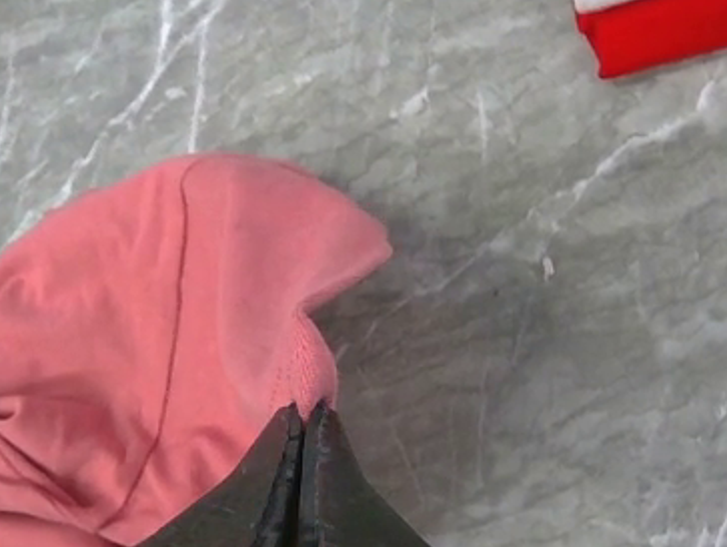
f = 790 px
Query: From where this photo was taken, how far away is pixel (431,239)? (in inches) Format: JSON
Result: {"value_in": 12.3}
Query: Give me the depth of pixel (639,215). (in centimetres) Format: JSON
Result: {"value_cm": 29.5}
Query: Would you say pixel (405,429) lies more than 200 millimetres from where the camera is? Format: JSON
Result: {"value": true}
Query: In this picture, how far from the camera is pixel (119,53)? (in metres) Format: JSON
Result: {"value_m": 0.353}
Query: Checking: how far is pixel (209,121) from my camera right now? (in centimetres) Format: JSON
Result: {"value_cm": 34.0}
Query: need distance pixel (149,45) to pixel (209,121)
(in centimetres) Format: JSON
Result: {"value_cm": 4.7}
